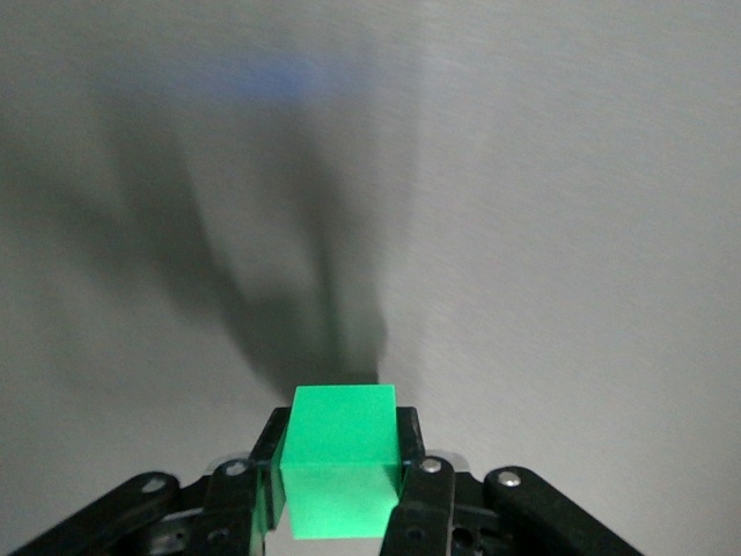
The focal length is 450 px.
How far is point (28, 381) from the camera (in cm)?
15.5
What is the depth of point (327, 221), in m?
0.141
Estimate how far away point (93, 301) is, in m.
0.144
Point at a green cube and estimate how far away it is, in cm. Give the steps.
Location: (340, 462)
Edge pixels: (280, 463), (399, 460)
Apparent size = √((399 − 280)² + (463 − 460)²) = 119 px
True size ≈ 3.3 cm
Distance = focal length × true size / apparent size = 450 × 3.3 / 119 = 12.5 cm
